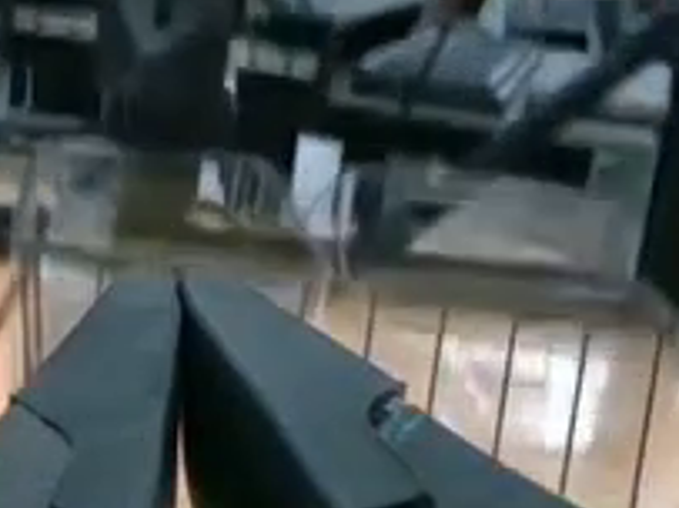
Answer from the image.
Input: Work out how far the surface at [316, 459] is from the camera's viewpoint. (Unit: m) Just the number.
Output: 0.070
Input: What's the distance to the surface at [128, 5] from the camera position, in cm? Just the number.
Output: 57.6
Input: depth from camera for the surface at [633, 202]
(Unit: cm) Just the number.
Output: 86.1
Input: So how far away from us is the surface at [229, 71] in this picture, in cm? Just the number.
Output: 60.9
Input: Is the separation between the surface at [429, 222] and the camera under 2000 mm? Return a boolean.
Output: True
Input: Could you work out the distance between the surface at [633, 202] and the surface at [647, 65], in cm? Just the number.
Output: 11.2
